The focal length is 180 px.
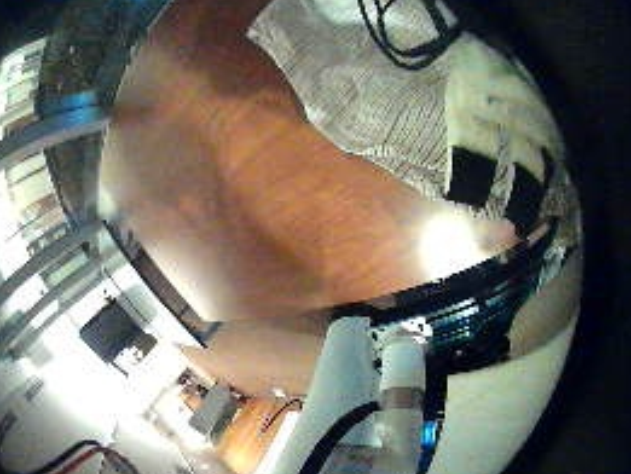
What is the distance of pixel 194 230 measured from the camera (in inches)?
11.79

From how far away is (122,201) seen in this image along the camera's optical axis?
1.034 feet

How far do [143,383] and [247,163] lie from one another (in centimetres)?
798.5

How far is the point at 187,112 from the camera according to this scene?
193mm

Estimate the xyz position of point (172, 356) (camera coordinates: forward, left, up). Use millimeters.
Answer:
(4433, 5032, -4557)

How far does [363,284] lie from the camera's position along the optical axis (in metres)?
0.272

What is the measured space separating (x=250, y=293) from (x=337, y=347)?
36.63 inches

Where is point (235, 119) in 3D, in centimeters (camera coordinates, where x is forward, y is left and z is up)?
(19.5, 9.2, 15.5)

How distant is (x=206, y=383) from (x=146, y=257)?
6.683m

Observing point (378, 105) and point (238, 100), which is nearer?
point (378, 105)

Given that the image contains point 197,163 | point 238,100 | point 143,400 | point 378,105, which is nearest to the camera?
point 378,105

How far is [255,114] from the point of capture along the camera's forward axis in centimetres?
19.0

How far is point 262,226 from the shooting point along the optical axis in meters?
0.264

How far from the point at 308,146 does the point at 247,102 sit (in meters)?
0.094

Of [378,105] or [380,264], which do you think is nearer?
[378,105]

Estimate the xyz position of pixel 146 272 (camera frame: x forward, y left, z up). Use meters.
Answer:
(1.715, 2.253, -0.457)

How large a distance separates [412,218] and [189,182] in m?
0.333

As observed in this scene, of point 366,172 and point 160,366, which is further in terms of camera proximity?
point 160,366

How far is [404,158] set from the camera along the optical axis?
0.158 metres

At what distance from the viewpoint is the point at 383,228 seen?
0.228 m

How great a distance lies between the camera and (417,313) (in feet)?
1.127

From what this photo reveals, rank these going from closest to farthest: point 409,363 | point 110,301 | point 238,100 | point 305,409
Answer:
point 238,100 → point 409,363 → point 305,409 → point 110,301

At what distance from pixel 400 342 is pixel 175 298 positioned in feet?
9.484
